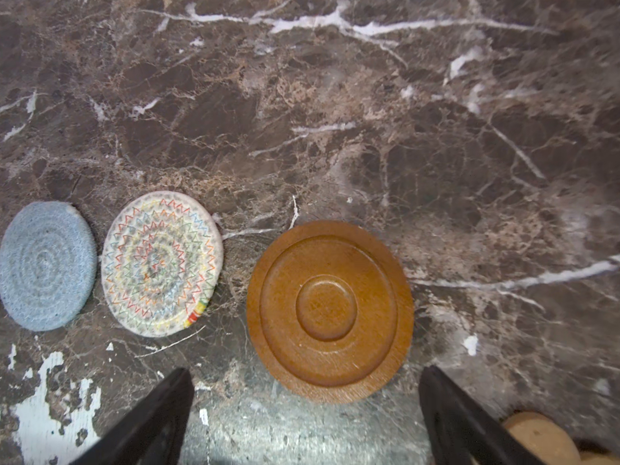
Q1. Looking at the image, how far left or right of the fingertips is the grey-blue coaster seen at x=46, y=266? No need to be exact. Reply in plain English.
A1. Lining my fingers up with the grey-blue coaster seen at x=46, y=266 takes a sideways move of 22 cm left.

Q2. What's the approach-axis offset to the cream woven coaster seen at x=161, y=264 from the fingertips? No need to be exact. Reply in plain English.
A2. In the gripper's forward direction, the gap from the tips to the cream woven coaster seen at x=161, y=264 measures 11 cm.

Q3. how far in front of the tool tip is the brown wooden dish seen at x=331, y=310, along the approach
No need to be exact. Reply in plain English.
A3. Measured along the approach axis, the fingertips are short of the brown wooden dish seen at x=331, y=310 by 7 cm.

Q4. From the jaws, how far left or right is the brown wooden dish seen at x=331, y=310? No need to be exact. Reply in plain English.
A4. The sideways correction needed to align the end effector with the brown wooden dish seen at x=331, y=310 is 2 cm right.

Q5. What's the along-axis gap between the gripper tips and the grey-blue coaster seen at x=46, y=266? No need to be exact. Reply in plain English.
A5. Projected onto the approach axis, the distance from the fingertips to the grey-blue coaster seen at x=46, y=266 comes to 13 cm.

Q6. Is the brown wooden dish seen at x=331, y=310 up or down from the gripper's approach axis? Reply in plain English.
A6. In the end effector's frame, pointing straight at the brown wooden dish seen at x=331, y=310 requires the gripper to move down.

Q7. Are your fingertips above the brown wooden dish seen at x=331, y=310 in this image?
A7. Nope.

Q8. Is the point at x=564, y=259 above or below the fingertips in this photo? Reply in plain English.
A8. In the photo, the point at x=564, y=259 is above the fingertips.

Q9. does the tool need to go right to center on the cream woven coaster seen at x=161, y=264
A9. nope

